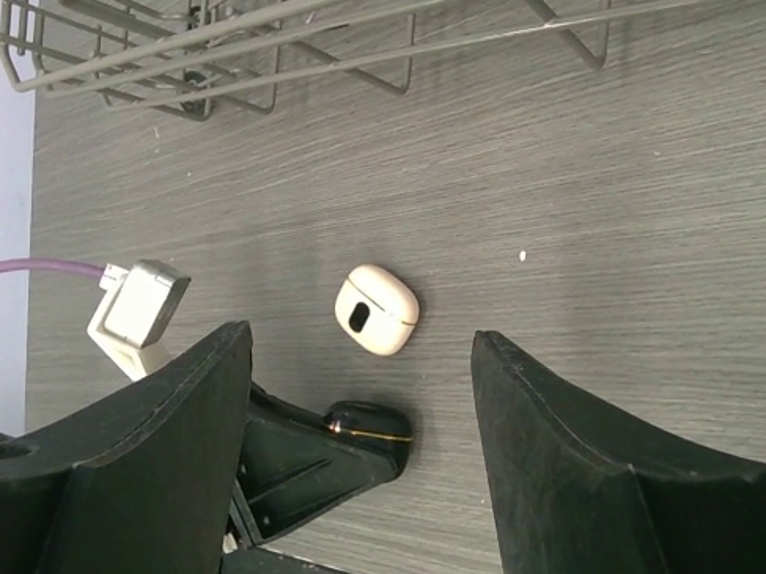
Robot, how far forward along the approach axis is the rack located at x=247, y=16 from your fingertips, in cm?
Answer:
14.5cm
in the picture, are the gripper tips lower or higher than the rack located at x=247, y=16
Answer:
lower
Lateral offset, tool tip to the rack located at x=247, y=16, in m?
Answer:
0.045m left
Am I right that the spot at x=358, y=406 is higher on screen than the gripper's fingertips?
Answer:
no
